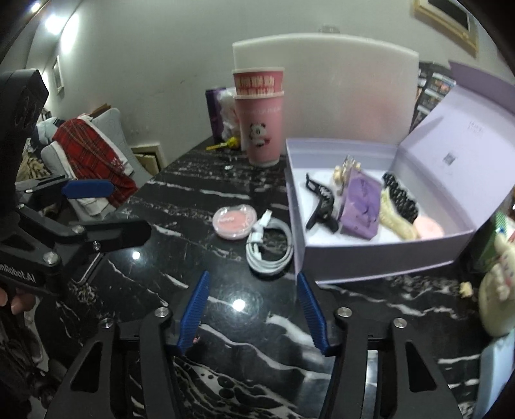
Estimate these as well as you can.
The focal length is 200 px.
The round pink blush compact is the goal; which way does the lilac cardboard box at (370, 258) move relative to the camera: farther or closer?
Farther
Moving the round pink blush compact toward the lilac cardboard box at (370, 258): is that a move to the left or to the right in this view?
Right
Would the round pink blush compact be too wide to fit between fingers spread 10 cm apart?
No
